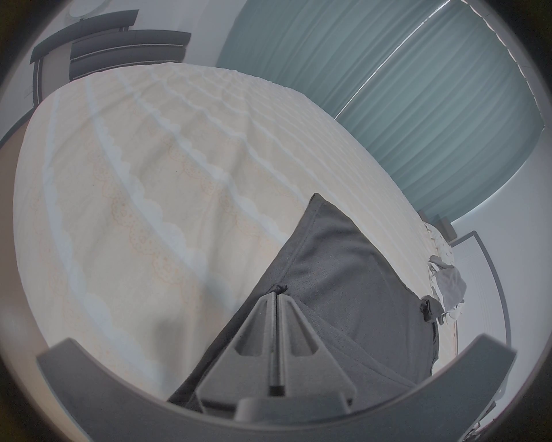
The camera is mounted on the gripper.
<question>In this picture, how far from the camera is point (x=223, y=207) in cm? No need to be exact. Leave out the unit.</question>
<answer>14</answer>
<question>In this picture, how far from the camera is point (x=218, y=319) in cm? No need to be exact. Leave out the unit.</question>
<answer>9</answer>
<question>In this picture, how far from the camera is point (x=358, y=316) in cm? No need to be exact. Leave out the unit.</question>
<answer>14</answer>
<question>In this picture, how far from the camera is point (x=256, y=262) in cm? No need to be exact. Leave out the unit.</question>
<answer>13</answer>
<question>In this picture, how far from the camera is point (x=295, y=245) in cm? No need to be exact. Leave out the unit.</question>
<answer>15</answer>
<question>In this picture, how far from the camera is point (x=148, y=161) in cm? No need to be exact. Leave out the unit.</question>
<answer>11</answer>
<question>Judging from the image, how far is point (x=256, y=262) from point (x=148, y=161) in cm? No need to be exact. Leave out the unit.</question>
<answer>15</answer>
